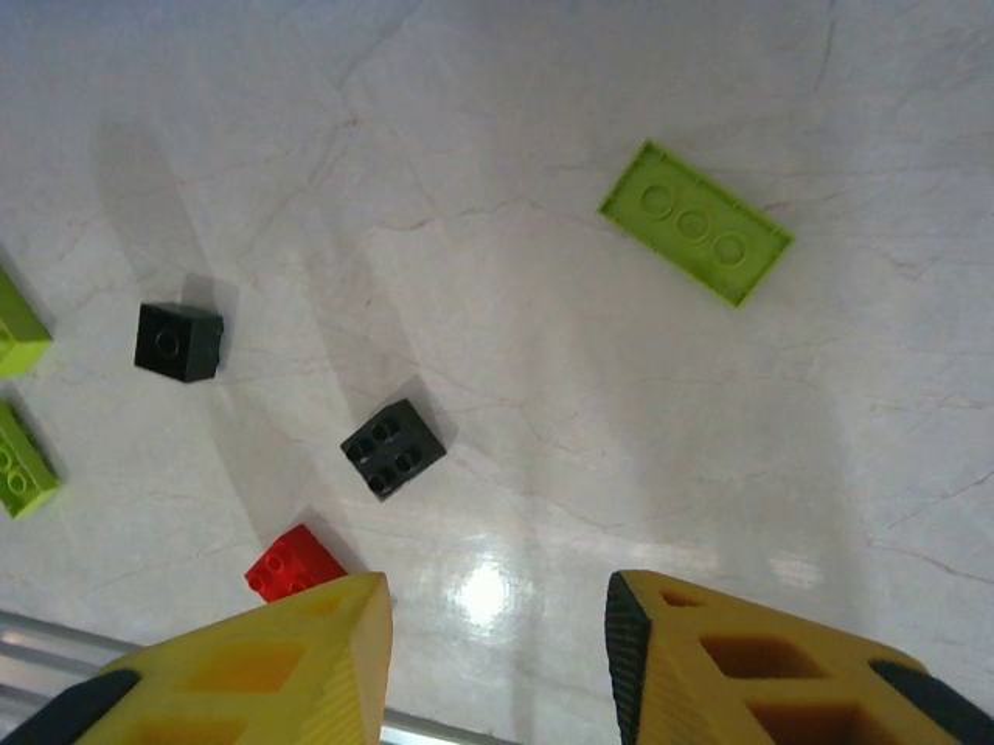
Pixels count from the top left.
**Question:** Nudging the lime-green brick near (25, 337) so it sits further from the image's vertical centre line means moving it which way, left or right?
**Answer:** left

**Question:** If the arm must grab whichever item is horizontally nearer the right edge of the image, which does it take, the lime-green brick near (25, 337) or the green brick near (663, 202)?
**Answer:** the green brick

**Question:** Which way, right or left in the image, would the red lego near (295, 565) be shoved if the green brick near (663, 202) were pushed straight into it?
**Answer:** left

**Question:** If you slide a card upward over the picture from the bottom, which of the red lego near (295, 565) or the lime-green brick near (25, 337) disappears sooner?
**Answer:** the red lego

